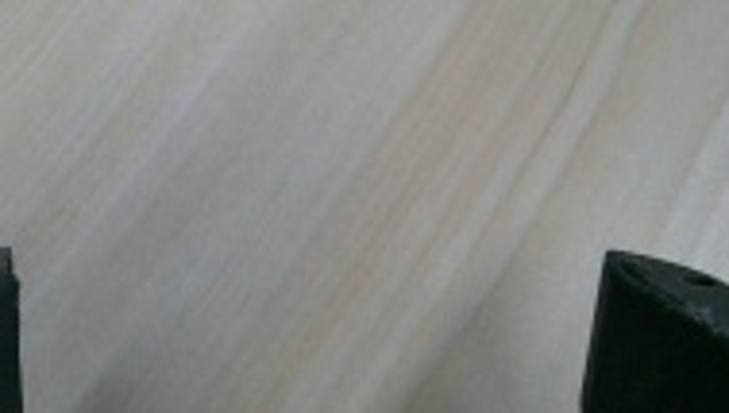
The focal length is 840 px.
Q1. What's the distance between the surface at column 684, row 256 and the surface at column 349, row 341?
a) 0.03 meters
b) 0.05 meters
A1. b

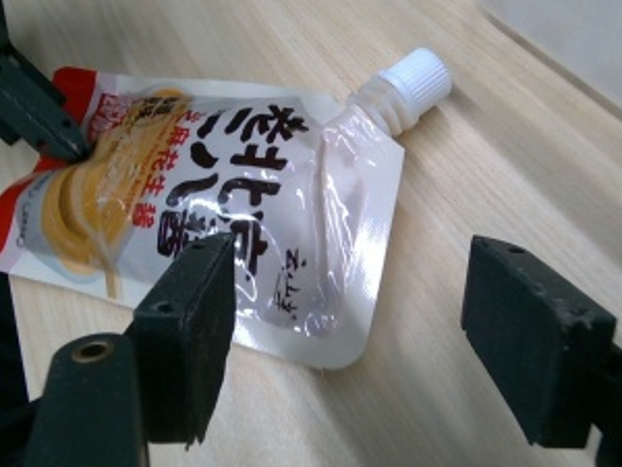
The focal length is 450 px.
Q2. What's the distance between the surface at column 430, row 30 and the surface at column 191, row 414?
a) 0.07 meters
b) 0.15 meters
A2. b

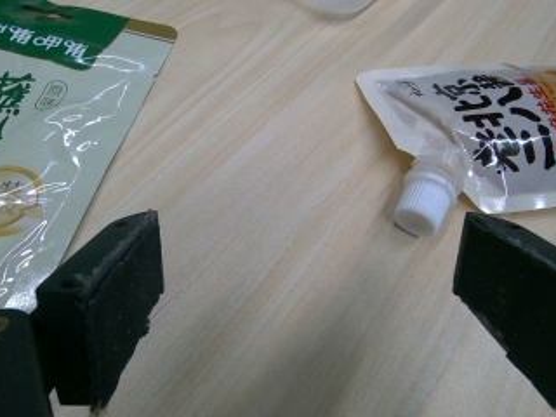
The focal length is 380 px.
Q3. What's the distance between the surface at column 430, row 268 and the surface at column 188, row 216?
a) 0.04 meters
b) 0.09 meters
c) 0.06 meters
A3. b

